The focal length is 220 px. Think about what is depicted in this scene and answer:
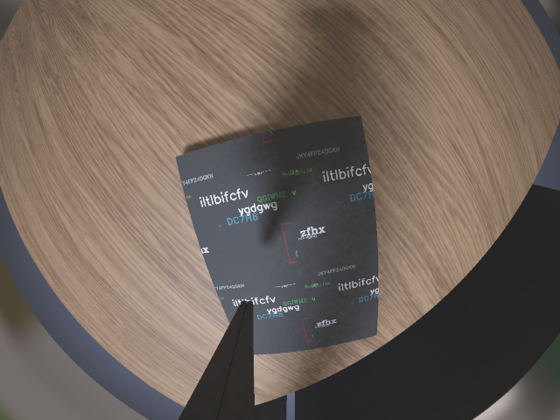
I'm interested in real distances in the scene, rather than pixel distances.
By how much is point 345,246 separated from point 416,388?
50.5cm

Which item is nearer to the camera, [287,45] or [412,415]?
[287,45]

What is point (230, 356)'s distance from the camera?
0.308ft

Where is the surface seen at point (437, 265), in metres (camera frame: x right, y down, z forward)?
(0.181, 0.064, 0.204)

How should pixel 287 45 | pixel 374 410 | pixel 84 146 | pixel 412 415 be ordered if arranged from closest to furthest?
pixel 287 45 → pixel 84 146 → pixel 412 415 → pixel 374 410

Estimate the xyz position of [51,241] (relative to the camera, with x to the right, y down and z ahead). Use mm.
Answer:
(-382, 53, 223)

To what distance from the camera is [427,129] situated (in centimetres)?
17.1

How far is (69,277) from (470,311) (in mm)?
870

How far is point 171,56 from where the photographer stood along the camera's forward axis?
16.2 cm

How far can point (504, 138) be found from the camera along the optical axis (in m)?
0.162

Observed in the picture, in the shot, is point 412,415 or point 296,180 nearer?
point 296,180

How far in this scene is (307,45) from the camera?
0.158m

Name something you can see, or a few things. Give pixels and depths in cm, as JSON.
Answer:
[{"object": "book", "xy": [290, 232], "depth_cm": 18.3}]

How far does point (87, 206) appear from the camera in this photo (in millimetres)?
203

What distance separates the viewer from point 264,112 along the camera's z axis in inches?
6.90

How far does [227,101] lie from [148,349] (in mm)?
366

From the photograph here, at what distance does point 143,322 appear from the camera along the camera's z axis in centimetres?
24.1

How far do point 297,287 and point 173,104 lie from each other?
208 millimetres
